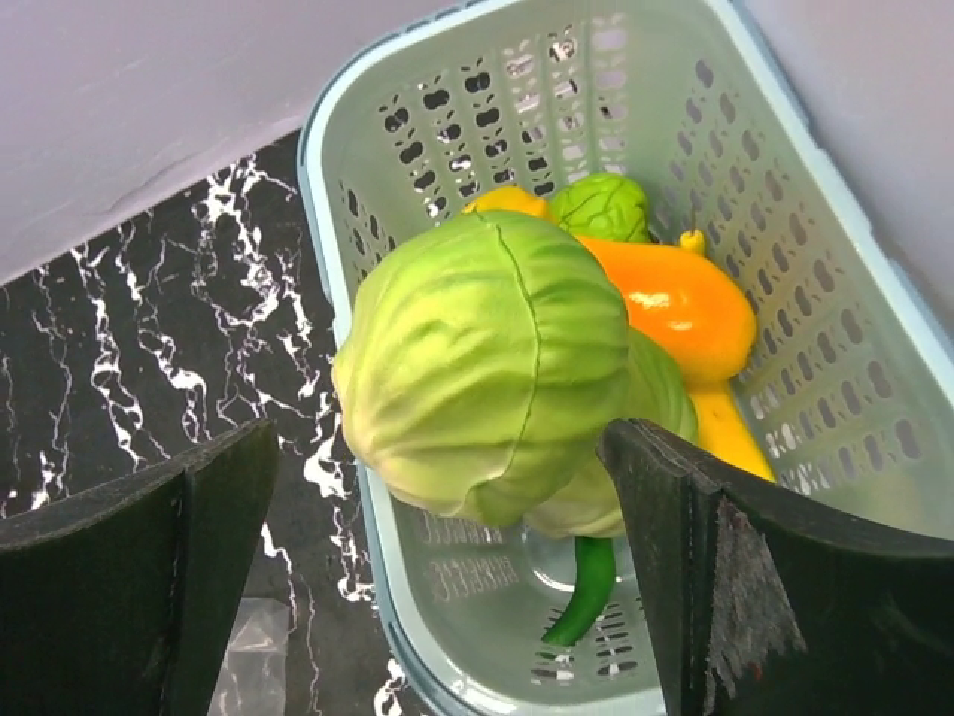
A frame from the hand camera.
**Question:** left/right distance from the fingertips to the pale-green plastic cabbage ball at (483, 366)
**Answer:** 1.0cm right

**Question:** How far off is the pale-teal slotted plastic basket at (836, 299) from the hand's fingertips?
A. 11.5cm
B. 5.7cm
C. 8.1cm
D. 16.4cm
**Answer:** D.

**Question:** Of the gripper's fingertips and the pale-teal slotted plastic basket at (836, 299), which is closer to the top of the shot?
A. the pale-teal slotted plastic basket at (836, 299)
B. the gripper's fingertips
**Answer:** A.

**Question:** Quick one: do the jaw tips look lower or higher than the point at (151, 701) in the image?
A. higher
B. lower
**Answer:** A.

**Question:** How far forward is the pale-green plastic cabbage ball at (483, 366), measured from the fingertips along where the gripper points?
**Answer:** 1.2cm

